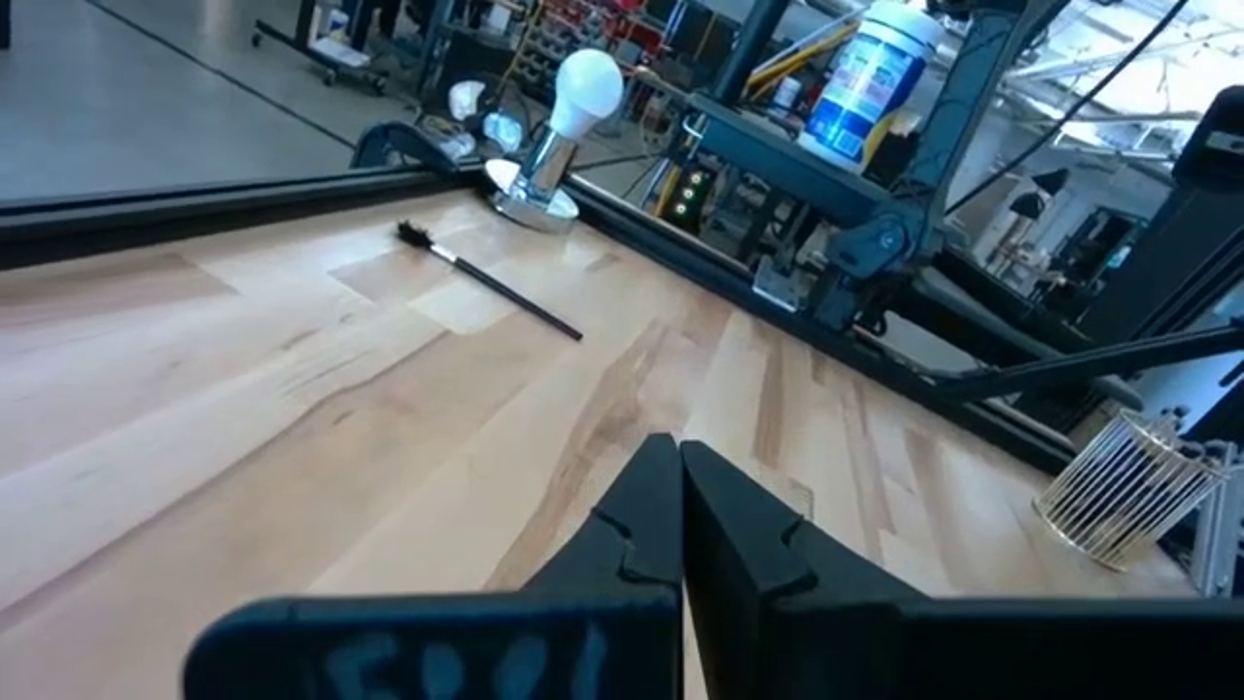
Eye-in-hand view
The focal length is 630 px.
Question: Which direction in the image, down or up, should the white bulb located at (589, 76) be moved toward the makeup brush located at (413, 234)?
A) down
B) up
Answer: A

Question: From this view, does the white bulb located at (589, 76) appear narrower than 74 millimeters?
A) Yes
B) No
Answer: A

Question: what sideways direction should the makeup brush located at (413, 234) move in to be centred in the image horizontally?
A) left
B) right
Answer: B

